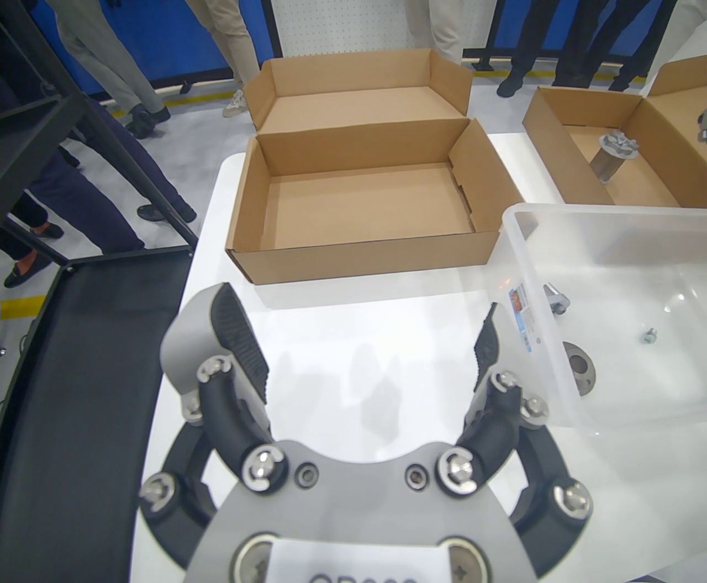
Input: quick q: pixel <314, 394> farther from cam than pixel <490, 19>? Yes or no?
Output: No
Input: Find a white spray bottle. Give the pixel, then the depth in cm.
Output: The camera can't see the white spray bottle from here.
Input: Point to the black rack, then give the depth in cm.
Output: <67, 353>, 44.6 centimeters
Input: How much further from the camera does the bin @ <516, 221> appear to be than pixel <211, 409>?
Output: The depth of the bin @ <516, 221> minus the depth of pixel <211, 409> comes out to 17.8 centimeters.
